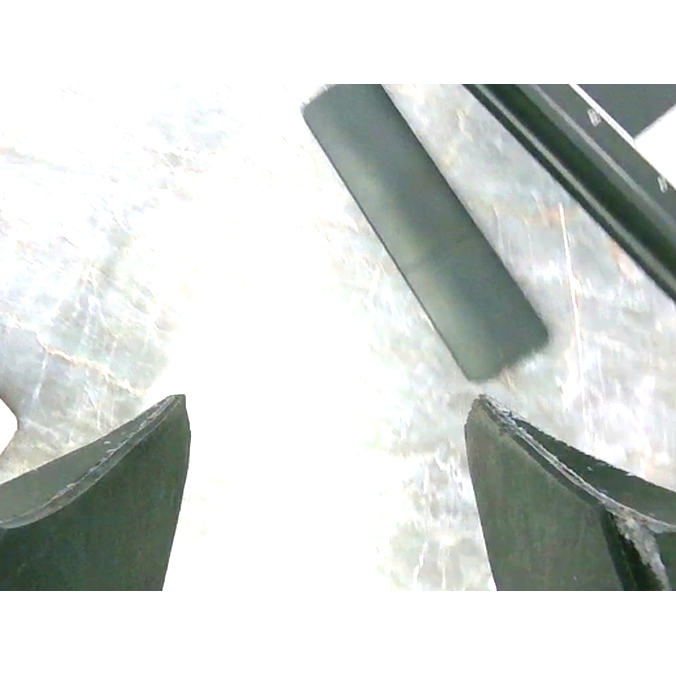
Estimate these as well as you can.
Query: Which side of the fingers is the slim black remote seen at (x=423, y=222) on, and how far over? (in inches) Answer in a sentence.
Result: The off-center distance of the slim black remote seen at (x=423, y=222) from the gripper centerline is 1.6 inches to the right.
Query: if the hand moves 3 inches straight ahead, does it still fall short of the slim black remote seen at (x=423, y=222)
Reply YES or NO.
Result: YES
